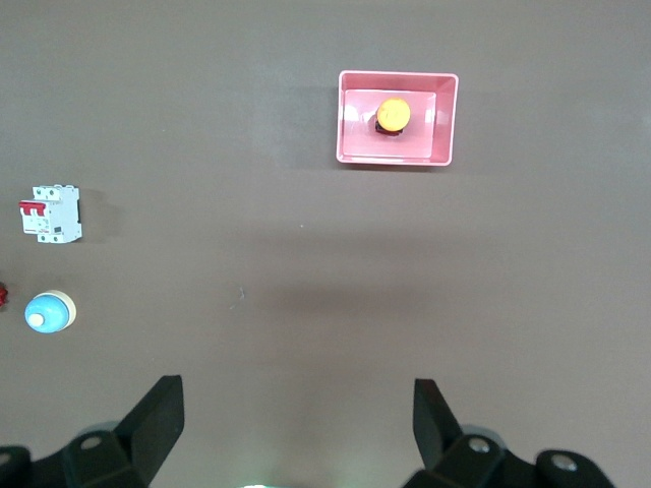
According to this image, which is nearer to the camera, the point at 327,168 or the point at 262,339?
the point at 327,168

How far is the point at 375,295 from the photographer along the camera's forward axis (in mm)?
598

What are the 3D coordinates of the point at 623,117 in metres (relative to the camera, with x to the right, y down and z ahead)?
(0.411, -0.179, 0.543)

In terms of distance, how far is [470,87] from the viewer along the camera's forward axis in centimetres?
53.8

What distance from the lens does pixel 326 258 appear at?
58.8 cm

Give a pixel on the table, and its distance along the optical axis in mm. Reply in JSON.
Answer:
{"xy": [297, 397], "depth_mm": 634}

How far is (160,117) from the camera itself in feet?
1.800

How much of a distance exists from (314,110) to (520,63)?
0.287m

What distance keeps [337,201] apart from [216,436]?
438mm

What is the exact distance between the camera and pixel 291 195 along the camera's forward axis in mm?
569

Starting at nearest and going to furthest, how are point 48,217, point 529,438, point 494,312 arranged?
point 48,217 → point 494,312 → point 529,438

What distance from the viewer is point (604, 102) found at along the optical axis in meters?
0.540

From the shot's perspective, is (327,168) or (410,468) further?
(410,468)

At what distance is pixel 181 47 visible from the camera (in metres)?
0.530

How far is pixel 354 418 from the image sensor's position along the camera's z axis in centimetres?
64.1

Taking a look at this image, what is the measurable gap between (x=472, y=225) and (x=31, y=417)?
0.775 m

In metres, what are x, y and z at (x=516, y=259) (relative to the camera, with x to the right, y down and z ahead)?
(0.281, 0.021, 0.585)

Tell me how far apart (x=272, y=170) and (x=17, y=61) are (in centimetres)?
37.5
